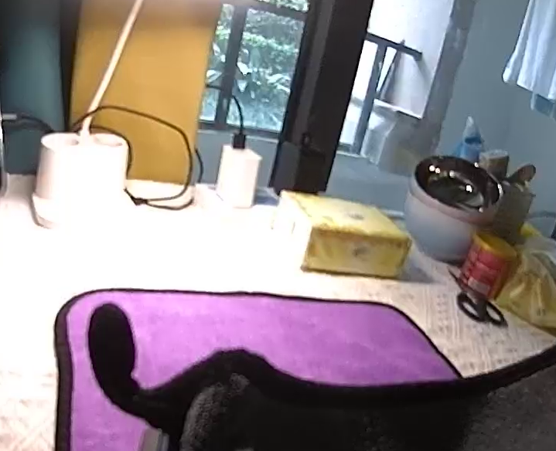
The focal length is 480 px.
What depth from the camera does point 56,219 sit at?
1.356ft

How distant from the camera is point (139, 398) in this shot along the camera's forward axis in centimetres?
13.3

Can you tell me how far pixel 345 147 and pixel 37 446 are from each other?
242.7cm

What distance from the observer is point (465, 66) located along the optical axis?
7.539 feet

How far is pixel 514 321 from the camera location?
49.0 centimetres

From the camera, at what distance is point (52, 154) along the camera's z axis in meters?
0.426

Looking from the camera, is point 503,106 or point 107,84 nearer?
point 107,84

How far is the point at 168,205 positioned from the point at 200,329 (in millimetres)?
237

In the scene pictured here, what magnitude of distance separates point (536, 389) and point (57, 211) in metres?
0.423

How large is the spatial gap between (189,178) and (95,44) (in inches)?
7.36

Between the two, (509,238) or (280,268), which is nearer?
(280,268)

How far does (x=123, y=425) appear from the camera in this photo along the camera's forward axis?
0.728ft

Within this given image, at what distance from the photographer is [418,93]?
2.398 meters

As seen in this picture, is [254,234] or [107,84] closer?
[107,84]

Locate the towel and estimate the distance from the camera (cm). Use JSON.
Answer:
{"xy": [272, 340], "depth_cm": 33.2}

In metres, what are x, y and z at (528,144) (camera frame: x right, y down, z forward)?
(1.364, -0.502, 2.304)

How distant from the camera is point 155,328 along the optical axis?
0.309 m

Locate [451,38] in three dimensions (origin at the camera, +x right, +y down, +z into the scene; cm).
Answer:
(92.2, -99.7, 222.2)
